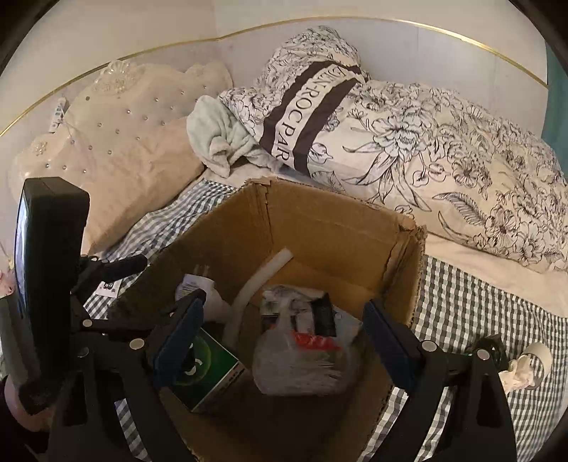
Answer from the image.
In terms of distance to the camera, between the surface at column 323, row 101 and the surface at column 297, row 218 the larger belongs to the surface at column 323, row 101.
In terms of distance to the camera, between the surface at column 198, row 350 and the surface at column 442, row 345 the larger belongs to the surface at column 442, row 345.
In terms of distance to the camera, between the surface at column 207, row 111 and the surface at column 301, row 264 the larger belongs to the surface at column 207, row 111.
